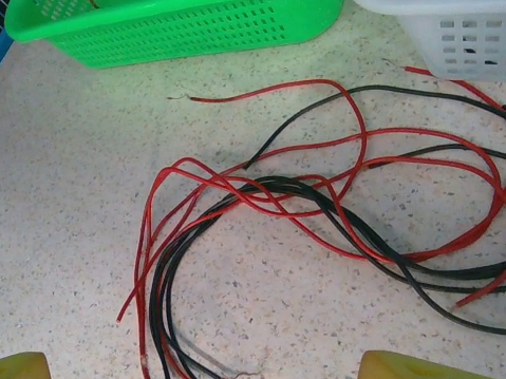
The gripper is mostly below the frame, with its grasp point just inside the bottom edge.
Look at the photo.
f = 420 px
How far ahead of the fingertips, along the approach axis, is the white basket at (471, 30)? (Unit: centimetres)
16.6 centimetres

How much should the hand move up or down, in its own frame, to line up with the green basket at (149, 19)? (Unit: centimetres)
7.0 centimetres up

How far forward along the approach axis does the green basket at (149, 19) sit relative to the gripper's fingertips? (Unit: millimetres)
324 millimetres

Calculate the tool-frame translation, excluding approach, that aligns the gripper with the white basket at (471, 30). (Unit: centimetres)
14.0 centimetres right / 6.7 centimetres up

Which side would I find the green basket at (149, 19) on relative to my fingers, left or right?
left

